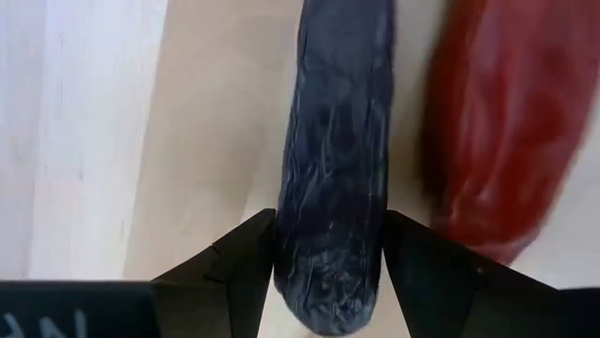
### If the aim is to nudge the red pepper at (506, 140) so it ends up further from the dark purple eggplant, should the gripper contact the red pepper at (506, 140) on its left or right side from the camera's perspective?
Left

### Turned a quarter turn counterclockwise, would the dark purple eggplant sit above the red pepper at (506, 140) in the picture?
No

